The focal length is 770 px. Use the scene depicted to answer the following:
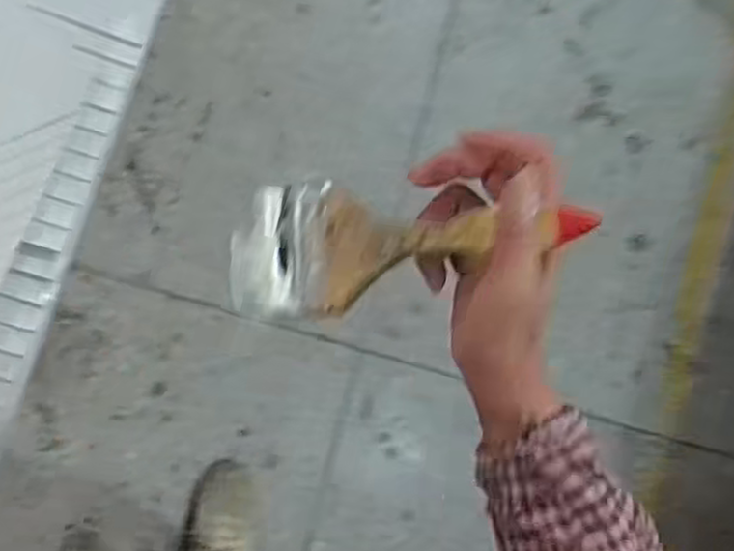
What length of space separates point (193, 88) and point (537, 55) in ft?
1.974

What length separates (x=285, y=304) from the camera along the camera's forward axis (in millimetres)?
430

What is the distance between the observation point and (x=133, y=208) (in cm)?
120.4

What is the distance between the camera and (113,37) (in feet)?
1.650

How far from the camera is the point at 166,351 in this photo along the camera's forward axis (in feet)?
3.968

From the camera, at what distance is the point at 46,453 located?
3.822 ft

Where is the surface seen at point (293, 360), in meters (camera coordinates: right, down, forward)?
(-0.119, 0.136, 1.236)

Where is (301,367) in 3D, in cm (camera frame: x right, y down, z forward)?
(-10.6, 14.9, 124.6)

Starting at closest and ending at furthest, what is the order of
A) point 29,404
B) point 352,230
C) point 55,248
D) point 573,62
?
point 352,230 → point 55,248 → point 29,404 → point 573,62

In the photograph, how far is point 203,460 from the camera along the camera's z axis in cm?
120.8

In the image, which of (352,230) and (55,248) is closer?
(352,230)

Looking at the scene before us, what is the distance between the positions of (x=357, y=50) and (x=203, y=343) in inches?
21.63

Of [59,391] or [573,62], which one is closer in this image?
[59,391]

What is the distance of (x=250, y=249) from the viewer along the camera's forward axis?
443mm

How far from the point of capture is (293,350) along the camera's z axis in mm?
1231

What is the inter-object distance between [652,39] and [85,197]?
128.4cm

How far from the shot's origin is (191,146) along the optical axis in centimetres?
123.5

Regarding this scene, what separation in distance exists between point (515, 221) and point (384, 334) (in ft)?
2.944

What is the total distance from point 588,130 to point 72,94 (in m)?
1.045

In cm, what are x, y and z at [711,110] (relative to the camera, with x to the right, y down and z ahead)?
(62.4, -29.9, 143.6)

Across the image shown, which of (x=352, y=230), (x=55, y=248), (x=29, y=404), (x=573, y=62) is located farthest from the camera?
(x=573, y=62)

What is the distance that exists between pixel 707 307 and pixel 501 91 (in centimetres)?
53.6
